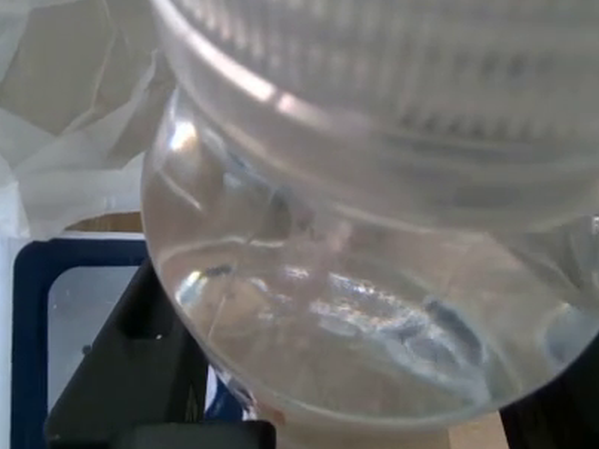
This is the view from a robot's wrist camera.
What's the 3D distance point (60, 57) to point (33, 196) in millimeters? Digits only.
124
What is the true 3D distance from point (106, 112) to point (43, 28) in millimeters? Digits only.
53
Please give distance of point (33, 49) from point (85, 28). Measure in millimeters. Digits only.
34
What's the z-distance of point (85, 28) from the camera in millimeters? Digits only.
267
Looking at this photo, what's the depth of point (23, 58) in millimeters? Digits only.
241
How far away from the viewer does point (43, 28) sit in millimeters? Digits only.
251
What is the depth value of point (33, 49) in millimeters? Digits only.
245
